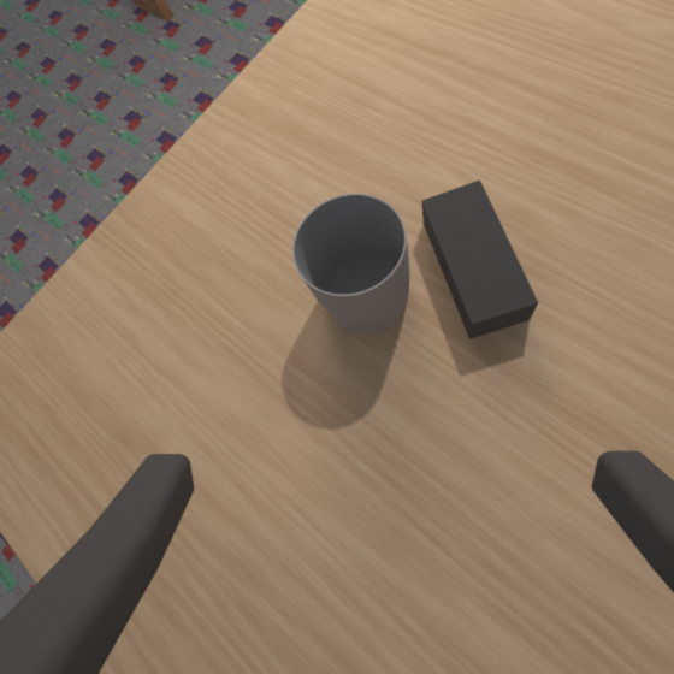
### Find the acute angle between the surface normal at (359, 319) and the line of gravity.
87°.

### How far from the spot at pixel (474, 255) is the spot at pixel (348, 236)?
8.9 centimeters.

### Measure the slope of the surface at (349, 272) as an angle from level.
0°.

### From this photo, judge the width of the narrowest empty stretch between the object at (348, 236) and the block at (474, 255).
2.4 centimeters.

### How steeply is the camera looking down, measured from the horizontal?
68°.

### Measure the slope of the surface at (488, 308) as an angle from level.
0°.

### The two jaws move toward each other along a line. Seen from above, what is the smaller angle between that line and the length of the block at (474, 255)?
75°.

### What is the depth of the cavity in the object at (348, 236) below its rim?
7.3 centimeters.

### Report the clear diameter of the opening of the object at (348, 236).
6.8 centimeters.

